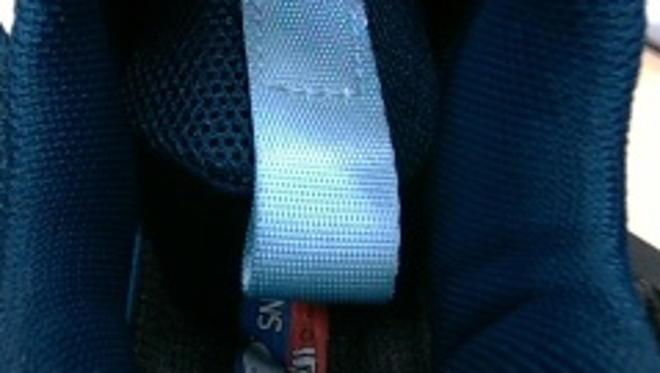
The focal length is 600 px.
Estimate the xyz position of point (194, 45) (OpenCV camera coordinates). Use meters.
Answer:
(-0.017, -0.017, 0.072)

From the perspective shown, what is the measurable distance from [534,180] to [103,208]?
4.9 centimetres

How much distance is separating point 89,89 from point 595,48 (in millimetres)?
54

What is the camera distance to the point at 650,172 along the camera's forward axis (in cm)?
20.3

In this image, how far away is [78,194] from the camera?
62mm

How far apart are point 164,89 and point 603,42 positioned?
0.159 ft

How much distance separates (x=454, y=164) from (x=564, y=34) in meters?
0.019

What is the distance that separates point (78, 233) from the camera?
0.203 ft

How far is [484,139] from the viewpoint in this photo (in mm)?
75

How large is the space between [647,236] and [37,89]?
18.6 centimetres

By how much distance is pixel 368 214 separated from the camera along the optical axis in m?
0.070

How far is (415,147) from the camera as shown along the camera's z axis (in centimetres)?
8.0

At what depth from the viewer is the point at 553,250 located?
70 mm

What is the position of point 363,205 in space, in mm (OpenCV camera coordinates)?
(3, 2, 70)

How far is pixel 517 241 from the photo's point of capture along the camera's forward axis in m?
0.072

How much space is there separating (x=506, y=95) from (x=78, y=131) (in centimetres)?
4.9

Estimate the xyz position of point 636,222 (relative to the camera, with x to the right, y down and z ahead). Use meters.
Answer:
(0.090, 0.011, 0.197)

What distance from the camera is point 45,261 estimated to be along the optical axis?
0.059 m
